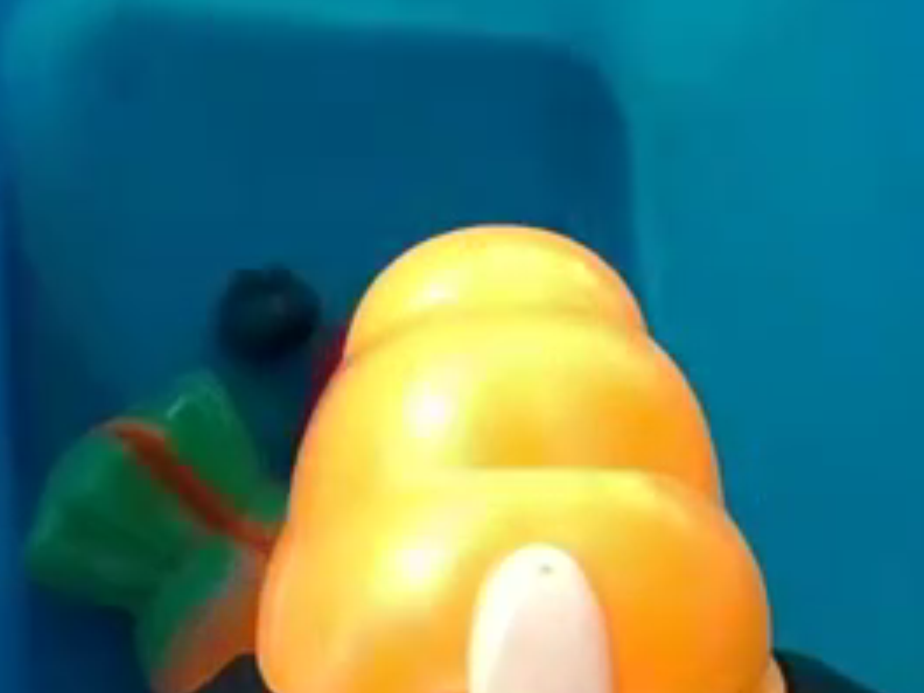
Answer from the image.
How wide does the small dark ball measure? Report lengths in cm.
1.6
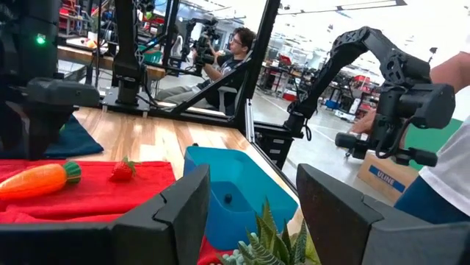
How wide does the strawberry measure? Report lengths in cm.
3.3
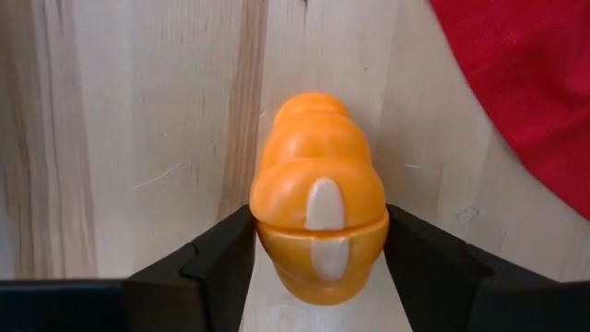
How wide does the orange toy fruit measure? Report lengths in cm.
3.8
